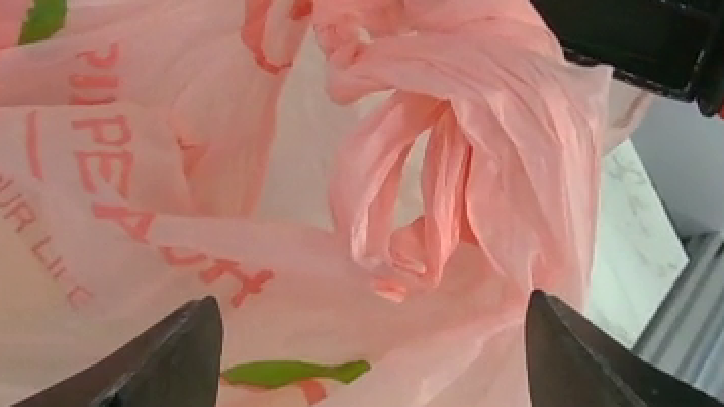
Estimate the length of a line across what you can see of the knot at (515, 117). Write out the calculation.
Real size ≈ 5.9 cm
Opposite edges: (360, 123), (603, 115)
Size in the image = √((603 - 360)² + (123 - 115)²) = 243 px
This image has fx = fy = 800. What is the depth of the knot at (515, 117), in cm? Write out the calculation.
Distance = focal length · real size / size in the image = 800 · 5.9 / 243 = 19.4 cm
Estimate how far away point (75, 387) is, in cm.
9.9
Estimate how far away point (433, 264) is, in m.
0.19
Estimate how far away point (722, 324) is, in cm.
73.0
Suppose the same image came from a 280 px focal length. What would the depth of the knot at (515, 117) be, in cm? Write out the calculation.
Distance = focal length · real size / size in the image = 280 · 5.9 / 243 = 6.8 cm
